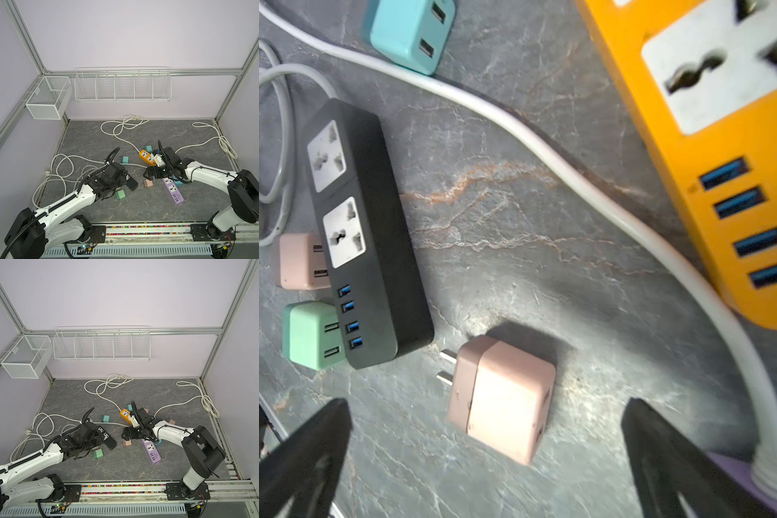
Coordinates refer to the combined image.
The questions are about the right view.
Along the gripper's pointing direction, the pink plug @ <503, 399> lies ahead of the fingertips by 1 inch.
